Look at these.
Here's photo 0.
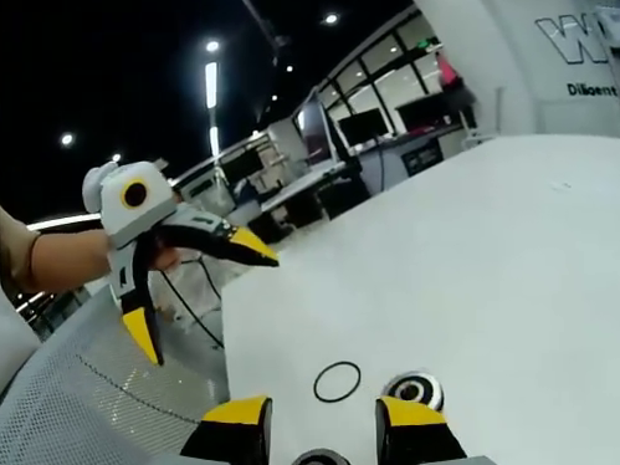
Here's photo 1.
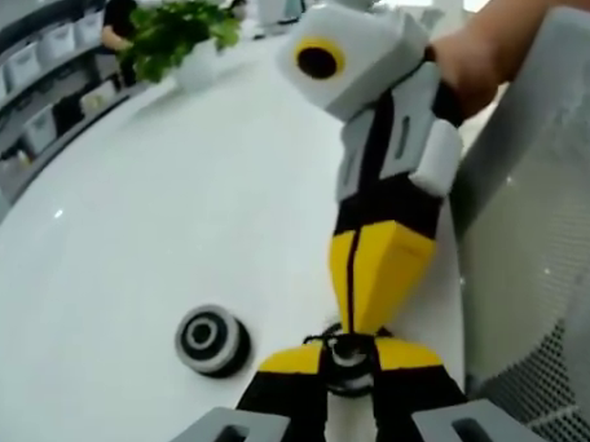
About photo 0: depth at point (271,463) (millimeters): 139
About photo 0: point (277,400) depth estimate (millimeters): 201
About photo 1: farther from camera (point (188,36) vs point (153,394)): point (188,36)
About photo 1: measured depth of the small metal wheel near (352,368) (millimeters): 114
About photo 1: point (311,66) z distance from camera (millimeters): 132
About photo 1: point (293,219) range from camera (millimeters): 217
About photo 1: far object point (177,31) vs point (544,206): point (177,31)
